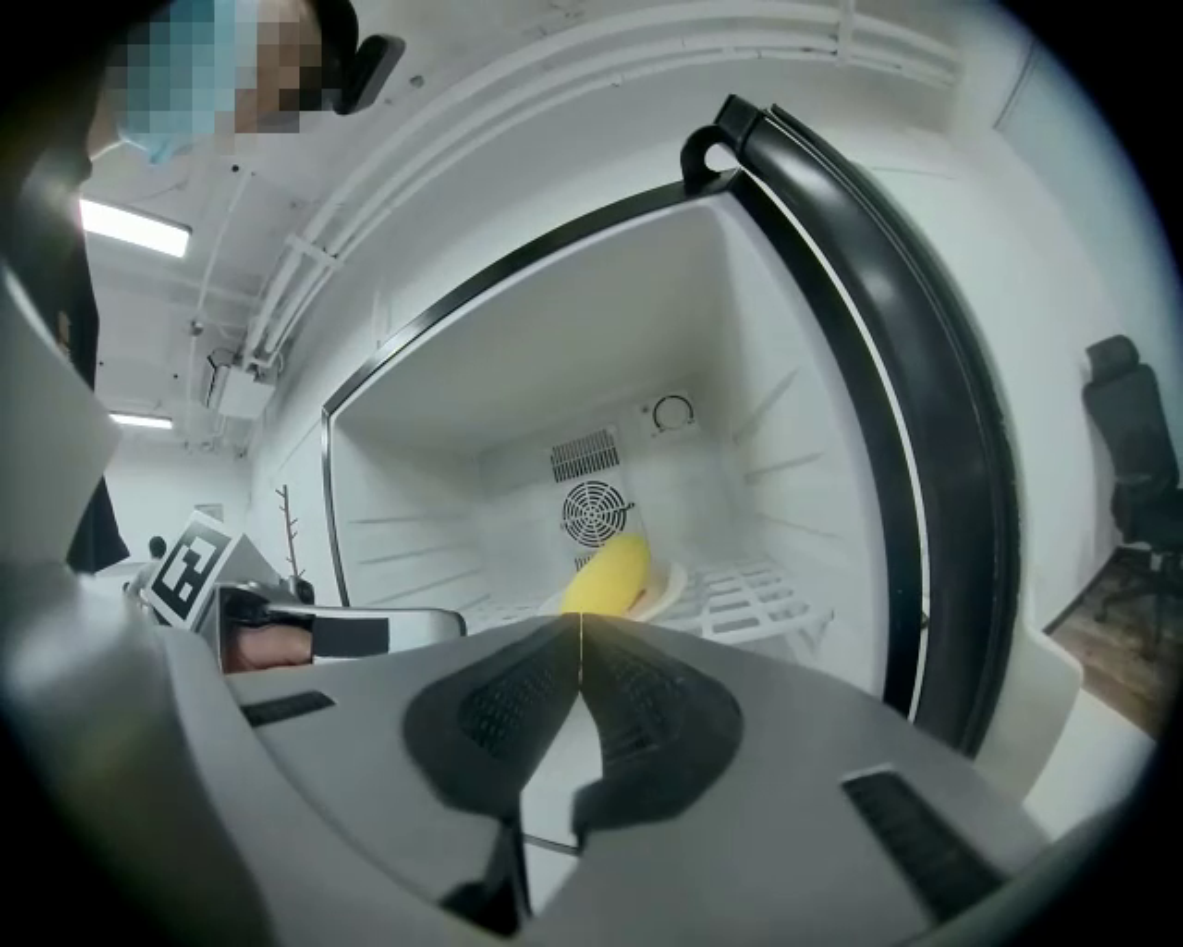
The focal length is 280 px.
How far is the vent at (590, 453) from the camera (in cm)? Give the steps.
Actual span ≈ 8.7 cm
Endpoints: (552, 464), (616, 446)
Span in pixels = √((616 − 552)² + (464 − 446)²) = 66 px
Distance from the camera = focal length × actual span ÷ span in pixels = 280 × 8.7 ÷ 66 = 36.9 cm
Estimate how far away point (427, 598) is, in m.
0.276
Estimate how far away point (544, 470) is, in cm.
36.7
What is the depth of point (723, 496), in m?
0.295
